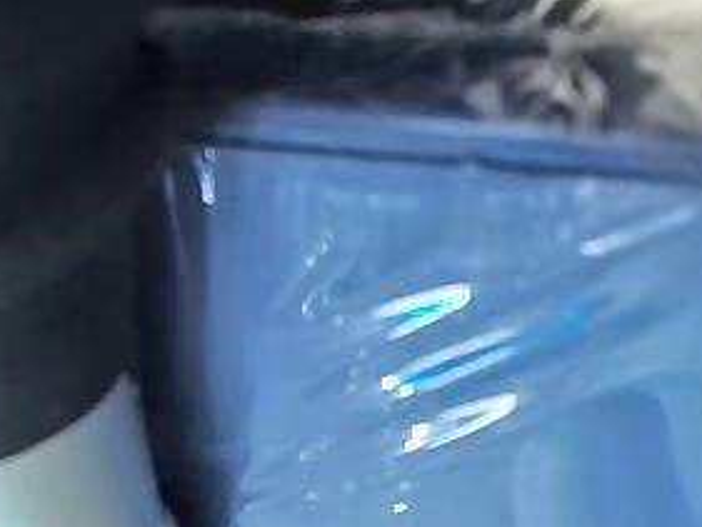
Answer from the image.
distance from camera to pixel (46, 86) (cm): 6.4
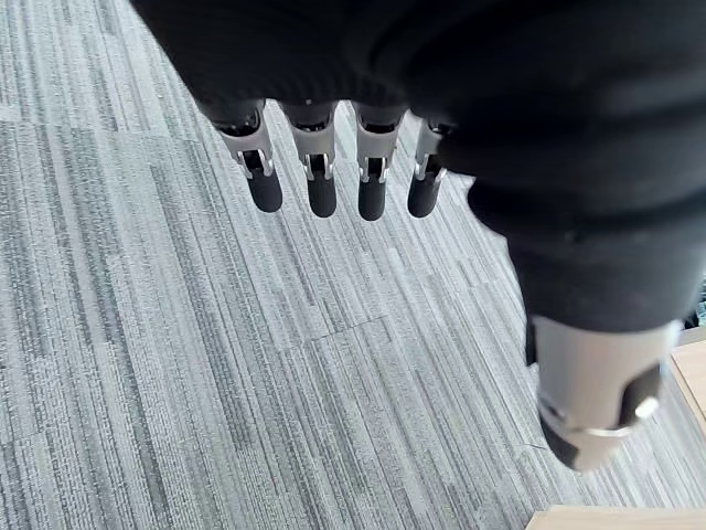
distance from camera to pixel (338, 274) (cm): 76.7
